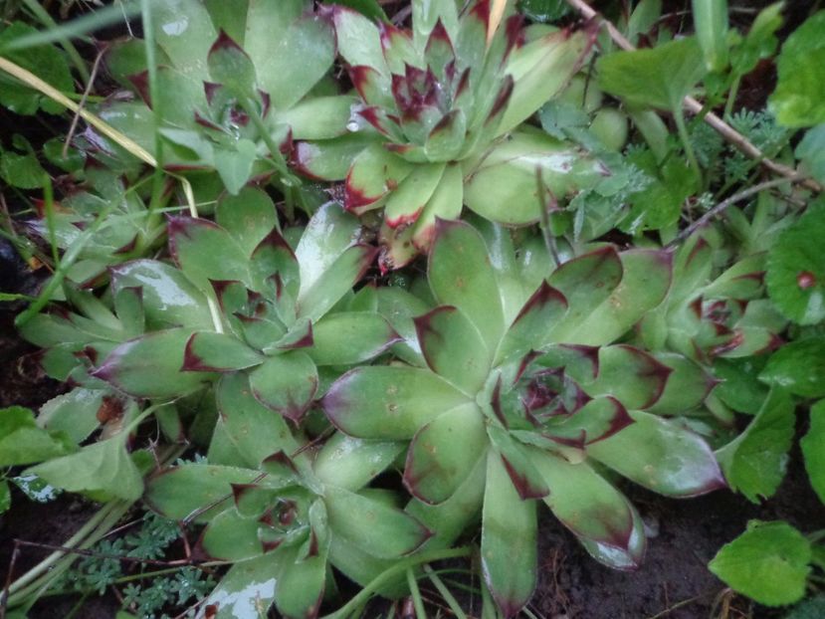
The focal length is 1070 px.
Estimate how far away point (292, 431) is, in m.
0.30
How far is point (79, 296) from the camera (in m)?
0.31
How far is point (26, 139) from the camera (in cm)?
33.3
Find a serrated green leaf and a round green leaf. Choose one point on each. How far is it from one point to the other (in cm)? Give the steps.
Serrated green leaf: at (96, 471), depth ~ 28.2 cm
Round green leaf: at (765, 563), depth ~ 27.8 cm
Offset in the image plane ~ 17.6 cm
Depth offset = 28.2 - 27.8 = 0.4 cm
Total distance = sqrt(offset in the image plane**2 + depth offset**2) = sqrt(17.6**2 + 0.4**2) = 17.6 cm
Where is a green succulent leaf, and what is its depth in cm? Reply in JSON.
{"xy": [389, 402], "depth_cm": 28.0}
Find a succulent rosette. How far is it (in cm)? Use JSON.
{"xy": [248, 307], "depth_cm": 28.9}
